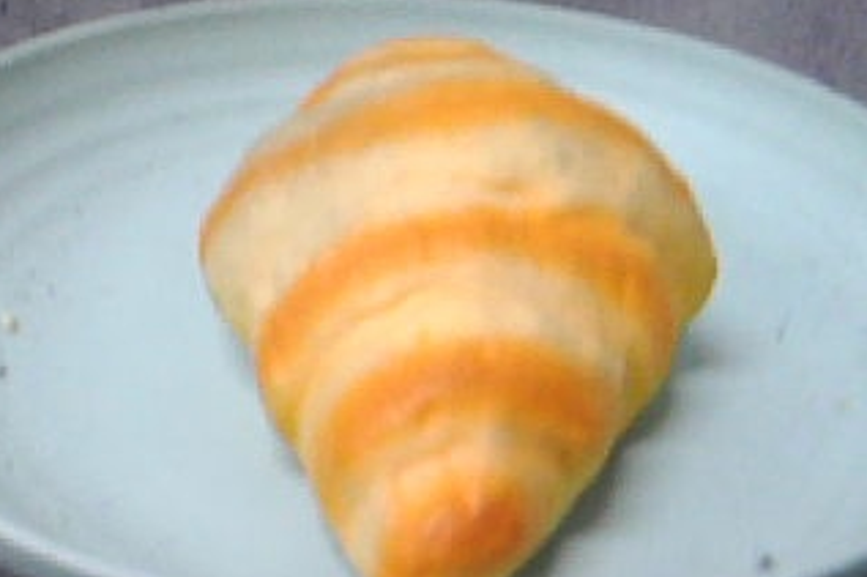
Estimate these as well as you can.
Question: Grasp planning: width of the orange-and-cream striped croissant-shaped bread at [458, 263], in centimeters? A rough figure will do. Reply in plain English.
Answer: The width across the orange-and-cream striped croissant-shaped bread at [458, 263] works out to 7 centimeters.

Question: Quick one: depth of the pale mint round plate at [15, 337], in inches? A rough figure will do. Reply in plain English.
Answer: The pale mint round plate at [15, 337] has a depth from the camera of 9 inches.

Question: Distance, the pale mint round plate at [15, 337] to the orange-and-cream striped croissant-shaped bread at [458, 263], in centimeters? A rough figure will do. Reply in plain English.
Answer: The straight-line distance between the pale mint round plate at [15, 337] and the orange-and-cream striped croissant-shaped bread at [458, 263] is 9 centimeters.

